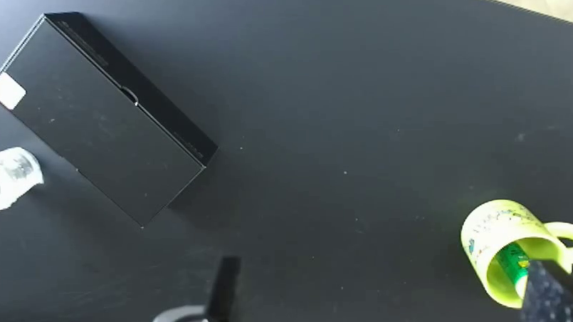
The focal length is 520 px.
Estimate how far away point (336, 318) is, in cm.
67.5
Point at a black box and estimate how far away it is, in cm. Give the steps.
Pixel: (97, 120)
Endpoints: (21, 41), (186, 185)
Apparent span = sqrt((186 - 21)**2 + (185 - 41)**2) = 219 px
Real span ~ 20.0 cm
Depth = focal length * real span / apparent span = 520 * 20.0 / 219 = 47.5 cm
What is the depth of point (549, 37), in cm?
52.8
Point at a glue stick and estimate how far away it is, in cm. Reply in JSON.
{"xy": [513, 262], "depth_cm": 55.7}
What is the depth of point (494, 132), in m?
0.569
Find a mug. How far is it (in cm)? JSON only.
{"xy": [495, 230], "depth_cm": 54.0}
